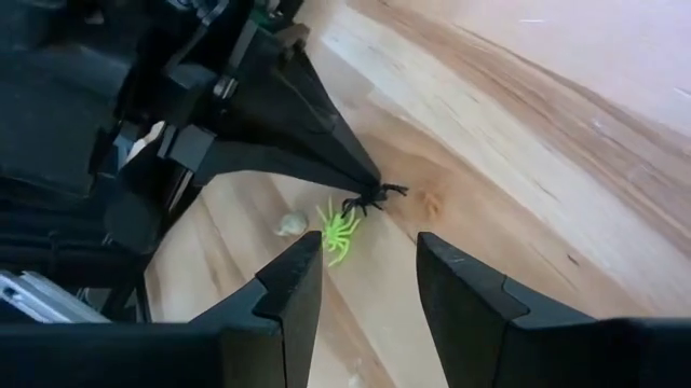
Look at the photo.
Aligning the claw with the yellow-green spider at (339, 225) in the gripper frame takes 1.3 centimetres to the left and 2.5 centimetres down.
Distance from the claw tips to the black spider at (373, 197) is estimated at 6.1 centimetres.
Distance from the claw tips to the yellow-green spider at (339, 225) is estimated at 7.3 centimetres.
